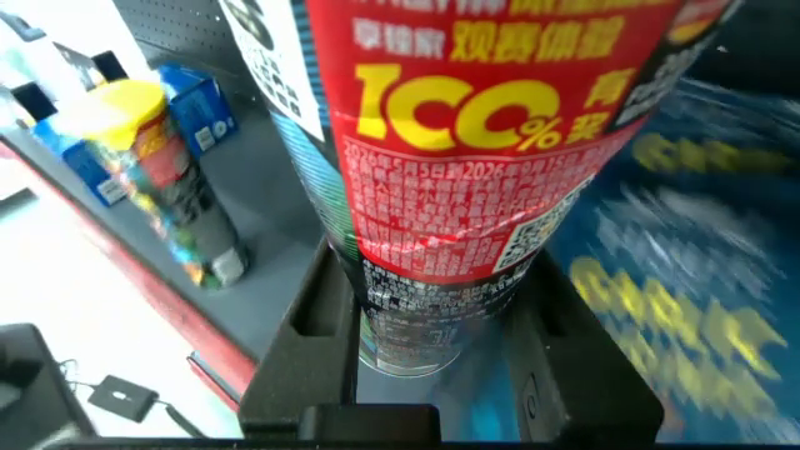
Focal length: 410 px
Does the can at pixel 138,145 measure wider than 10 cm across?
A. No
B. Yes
A

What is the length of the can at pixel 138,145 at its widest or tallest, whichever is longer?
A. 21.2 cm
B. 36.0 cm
A

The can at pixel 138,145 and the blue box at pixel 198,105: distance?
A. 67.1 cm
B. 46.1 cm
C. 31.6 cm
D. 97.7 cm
C

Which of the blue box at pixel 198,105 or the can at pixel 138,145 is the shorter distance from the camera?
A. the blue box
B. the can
B

